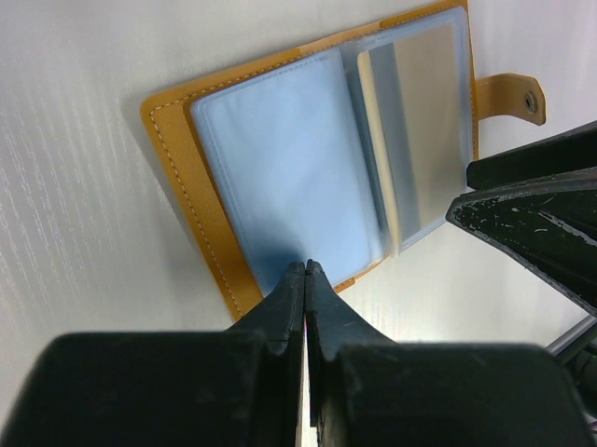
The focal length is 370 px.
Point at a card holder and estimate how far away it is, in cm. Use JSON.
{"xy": [249, 179], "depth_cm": 12.9}
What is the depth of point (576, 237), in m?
0.135
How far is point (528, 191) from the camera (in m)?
0.138
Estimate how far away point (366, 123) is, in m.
0.147
